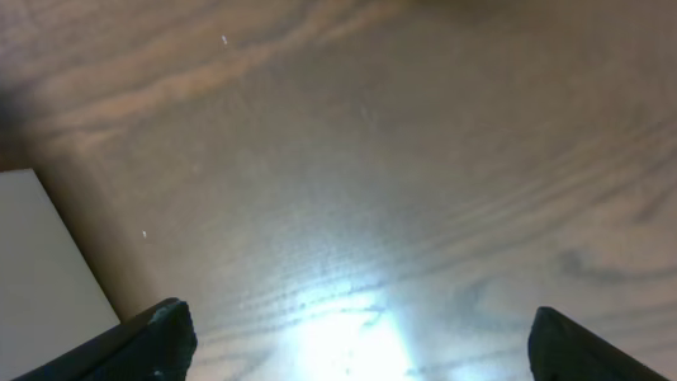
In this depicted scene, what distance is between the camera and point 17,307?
0.24m

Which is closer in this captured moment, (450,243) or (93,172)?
(450,243)

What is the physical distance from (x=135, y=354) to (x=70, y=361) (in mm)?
12

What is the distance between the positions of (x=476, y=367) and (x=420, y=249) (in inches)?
3.66

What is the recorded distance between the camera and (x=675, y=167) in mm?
243

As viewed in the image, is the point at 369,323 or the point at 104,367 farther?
the point at 369,323

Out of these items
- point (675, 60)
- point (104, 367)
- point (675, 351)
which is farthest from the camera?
point (675, 351)

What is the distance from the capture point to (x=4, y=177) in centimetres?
27.1

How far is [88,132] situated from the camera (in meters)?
0.29

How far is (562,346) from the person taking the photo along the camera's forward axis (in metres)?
0.08

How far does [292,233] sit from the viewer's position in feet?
0.92

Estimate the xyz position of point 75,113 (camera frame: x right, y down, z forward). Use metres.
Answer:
(-0.179, -0.052, 0.285)

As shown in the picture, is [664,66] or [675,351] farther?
[675,351]

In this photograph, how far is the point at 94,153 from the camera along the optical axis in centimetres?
28.8

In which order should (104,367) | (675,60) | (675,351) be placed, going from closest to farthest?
(104,367)
(675,60)
(675,351)

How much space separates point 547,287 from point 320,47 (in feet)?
0.70

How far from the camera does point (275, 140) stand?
271 mm

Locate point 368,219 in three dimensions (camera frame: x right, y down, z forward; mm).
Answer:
(20, 19, 272)

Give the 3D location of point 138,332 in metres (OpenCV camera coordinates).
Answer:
(-0.037, 0.026, 0.078)

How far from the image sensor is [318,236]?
278 millimetres

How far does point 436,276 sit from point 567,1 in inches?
7.35

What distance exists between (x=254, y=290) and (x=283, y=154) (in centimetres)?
9.8

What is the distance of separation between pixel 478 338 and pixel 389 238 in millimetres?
92
